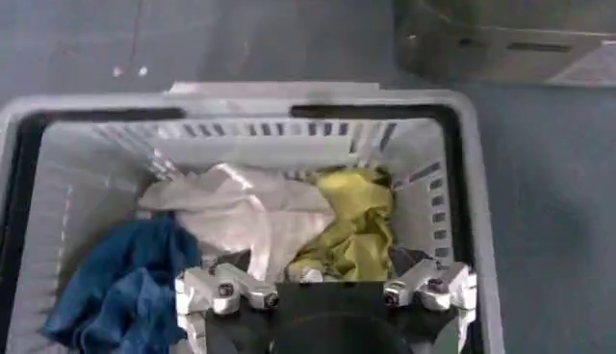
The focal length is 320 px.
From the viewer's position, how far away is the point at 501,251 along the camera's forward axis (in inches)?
12.50

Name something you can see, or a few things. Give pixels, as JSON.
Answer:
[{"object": "basket", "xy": [241, 101]}]

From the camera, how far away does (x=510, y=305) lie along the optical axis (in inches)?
12.17
